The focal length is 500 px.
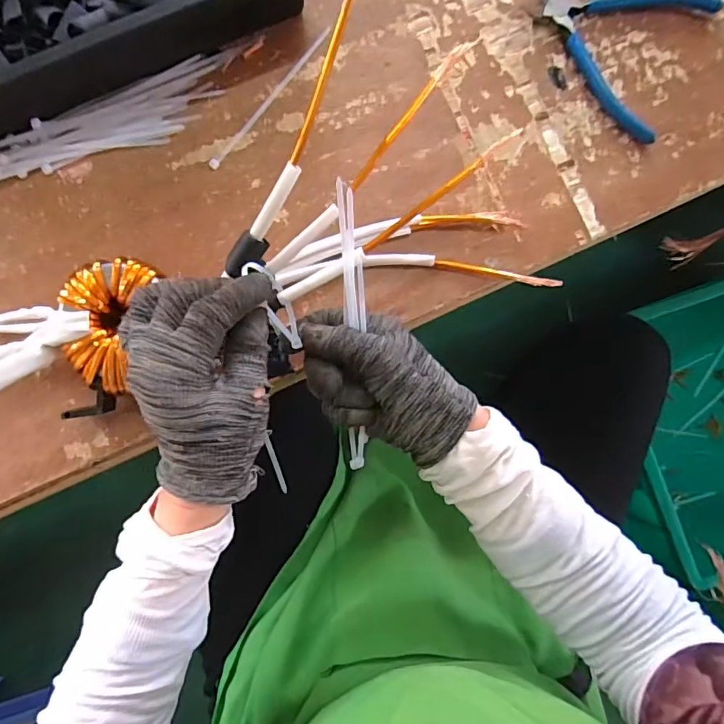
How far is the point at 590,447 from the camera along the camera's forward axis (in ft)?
2.07

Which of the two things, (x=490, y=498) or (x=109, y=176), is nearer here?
(x=490, y=498)

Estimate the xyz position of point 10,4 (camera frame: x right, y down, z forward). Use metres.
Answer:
(-0.249, -0.253, 0.344)

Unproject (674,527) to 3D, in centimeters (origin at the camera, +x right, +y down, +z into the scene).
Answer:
(45.7, 24.5, 75.8)

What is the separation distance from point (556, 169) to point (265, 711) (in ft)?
1.63

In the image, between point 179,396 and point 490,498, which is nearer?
point 179,396

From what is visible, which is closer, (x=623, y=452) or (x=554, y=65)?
(x=554, y=65)

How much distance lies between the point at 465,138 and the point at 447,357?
0.81m

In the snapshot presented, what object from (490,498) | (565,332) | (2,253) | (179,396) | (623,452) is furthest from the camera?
(565,332)

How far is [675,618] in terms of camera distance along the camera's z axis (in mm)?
329

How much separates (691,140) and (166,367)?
437 mm

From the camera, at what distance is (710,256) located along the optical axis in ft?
4.67

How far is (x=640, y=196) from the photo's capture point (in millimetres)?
412

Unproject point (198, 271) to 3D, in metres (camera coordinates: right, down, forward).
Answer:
(-0.129, -0.070, 0.386)

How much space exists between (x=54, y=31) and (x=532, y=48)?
35.9cm

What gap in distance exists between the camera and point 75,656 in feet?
0.95

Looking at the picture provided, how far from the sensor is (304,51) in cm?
40.4

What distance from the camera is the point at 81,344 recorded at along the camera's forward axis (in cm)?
32.8

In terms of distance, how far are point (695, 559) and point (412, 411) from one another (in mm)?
663

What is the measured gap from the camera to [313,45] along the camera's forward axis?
15.94 inches

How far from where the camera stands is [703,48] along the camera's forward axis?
42.6cm

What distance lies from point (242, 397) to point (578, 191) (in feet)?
1.03

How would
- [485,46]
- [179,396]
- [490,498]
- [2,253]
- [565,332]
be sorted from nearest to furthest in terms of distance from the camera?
[179,396] → [490,498] → [2,253] → [485,46] → [565,332]
